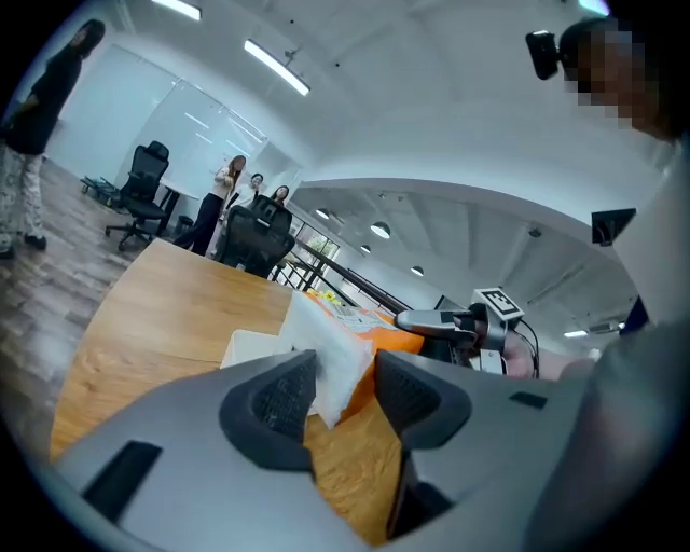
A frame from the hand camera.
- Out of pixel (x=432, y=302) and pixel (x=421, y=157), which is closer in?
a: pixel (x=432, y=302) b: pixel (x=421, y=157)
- b
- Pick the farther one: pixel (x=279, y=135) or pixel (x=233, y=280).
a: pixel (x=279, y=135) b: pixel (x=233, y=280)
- a
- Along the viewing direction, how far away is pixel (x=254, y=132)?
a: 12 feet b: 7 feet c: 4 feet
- b
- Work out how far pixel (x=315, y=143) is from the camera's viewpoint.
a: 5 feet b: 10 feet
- b
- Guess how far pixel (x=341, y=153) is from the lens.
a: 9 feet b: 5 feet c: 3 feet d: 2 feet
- a
